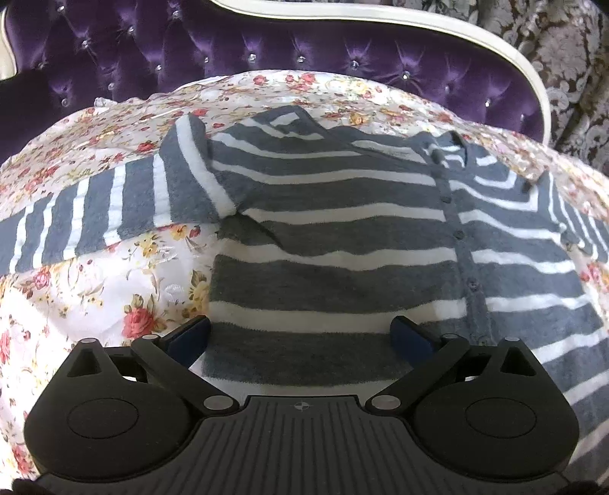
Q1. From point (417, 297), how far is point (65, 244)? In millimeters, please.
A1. 257

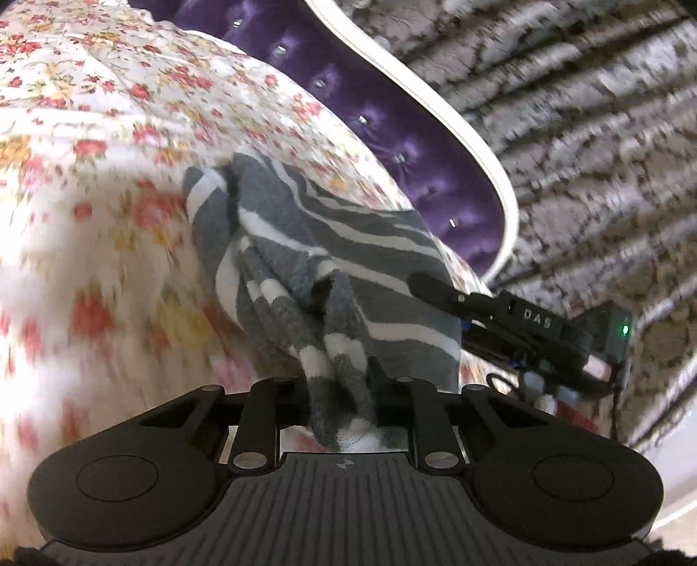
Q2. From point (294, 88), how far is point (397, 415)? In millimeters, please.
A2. 494

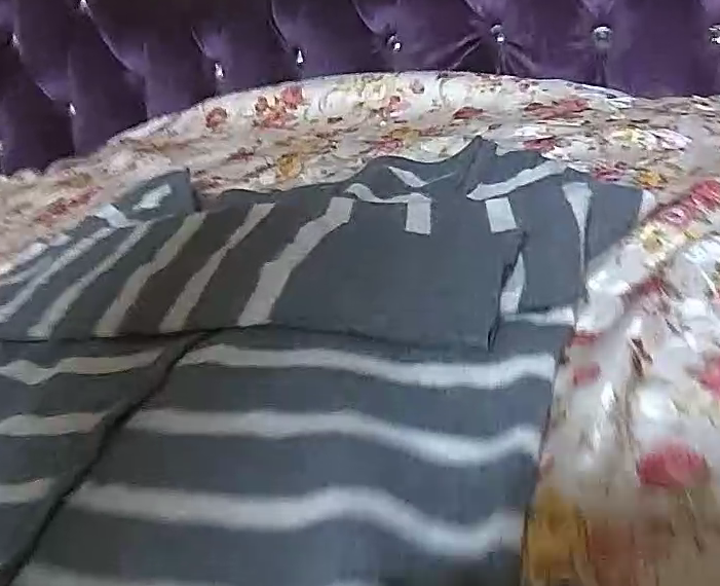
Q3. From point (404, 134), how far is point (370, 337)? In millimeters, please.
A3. 288

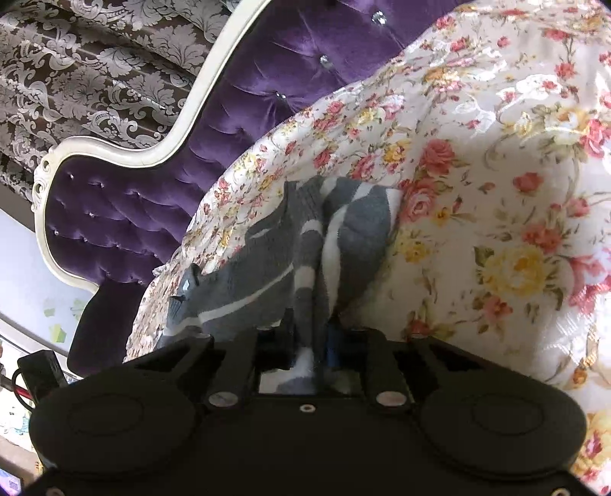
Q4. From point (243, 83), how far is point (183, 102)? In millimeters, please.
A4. 180

